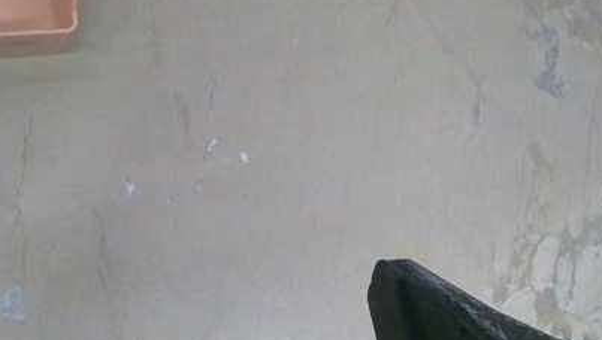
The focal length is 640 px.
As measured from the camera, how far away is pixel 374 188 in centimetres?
42.4

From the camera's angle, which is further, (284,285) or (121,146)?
(284,285)

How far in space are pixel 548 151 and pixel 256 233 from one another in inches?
10.05

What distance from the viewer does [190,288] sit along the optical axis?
0.354 m

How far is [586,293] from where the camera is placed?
0.516 metres

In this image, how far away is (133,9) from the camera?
351mm

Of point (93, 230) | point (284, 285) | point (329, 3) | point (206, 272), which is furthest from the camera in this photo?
point (329, 3)

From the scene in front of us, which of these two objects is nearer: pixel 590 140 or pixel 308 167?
pixel 308 167

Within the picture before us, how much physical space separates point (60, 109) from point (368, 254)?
20.9 centimetres

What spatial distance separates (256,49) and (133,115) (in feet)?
0.291

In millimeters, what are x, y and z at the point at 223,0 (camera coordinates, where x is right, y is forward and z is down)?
(-47, 380, -101)

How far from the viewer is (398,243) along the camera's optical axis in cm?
42.9

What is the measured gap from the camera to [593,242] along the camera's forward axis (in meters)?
0.525

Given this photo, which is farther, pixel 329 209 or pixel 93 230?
pixel 329 209

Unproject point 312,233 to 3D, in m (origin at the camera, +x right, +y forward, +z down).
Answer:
(0.006, 0.397, 0.039)

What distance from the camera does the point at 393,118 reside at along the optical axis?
43.7 centimetres

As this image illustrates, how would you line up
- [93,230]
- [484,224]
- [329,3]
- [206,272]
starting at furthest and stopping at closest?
1. [484,224]
2. [329,3]
3. [206,272]
4. [93,230]

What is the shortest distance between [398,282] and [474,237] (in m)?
0.336

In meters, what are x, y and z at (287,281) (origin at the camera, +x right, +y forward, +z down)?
(-0.009, 0.386, 0.066)

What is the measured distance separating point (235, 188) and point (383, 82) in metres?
0.131

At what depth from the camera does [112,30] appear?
1.128 ft

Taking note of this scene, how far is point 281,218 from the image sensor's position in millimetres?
387

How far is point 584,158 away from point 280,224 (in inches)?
10.90
